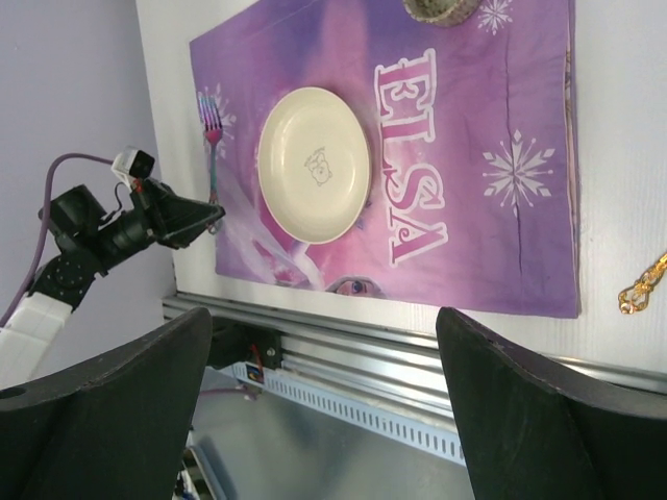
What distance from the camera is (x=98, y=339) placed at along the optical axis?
84.4cm

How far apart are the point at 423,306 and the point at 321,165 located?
225 mm

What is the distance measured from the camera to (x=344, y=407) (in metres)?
0.595

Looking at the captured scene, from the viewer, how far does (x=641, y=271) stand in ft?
1.111

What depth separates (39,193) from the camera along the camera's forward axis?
0.753m

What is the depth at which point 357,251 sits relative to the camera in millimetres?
528

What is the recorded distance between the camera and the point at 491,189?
40.4 centimetres

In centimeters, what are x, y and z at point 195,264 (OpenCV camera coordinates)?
(-27.3, 2.1, 80.8)

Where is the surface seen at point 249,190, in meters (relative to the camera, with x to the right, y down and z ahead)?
(-0.134, -0.101, 0.652)

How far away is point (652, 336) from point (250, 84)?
22.76 inches

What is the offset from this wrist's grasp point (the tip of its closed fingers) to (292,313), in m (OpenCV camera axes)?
(-0.061, 0.073, 0.495)

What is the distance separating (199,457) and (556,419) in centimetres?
101.1

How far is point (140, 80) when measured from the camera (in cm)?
86.1

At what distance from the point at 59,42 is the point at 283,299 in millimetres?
660

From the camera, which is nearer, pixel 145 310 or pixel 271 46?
pixel 271 46

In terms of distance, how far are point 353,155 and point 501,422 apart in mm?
440

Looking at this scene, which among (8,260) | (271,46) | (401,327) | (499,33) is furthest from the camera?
(8,260)

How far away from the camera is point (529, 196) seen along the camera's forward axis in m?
0.380

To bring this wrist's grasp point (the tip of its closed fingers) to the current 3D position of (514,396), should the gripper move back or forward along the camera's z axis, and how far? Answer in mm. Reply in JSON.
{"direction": "back", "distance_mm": 62}

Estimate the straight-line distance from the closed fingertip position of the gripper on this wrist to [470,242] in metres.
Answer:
0.317

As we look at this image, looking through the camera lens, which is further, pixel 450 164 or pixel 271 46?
pixel 271 46

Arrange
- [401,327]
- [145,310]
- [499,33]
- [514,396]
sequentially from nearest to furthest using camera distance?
[514,396], [499,33], [401,327], [145,310]

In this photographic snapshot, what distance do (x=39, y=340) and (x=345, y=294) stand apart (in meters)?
0.388

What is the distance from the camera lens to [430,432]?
503 millimetres

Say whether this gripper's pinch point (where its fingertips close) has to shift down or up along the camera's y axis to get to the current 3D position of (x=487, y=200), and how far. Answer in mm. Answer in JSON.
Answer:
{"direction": "up", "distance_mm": 73}

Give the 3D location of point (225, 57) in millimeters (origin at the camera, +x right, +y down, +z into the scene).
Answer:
(-170, -309, 639)

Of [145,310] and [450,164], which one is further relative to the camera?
[145,310]
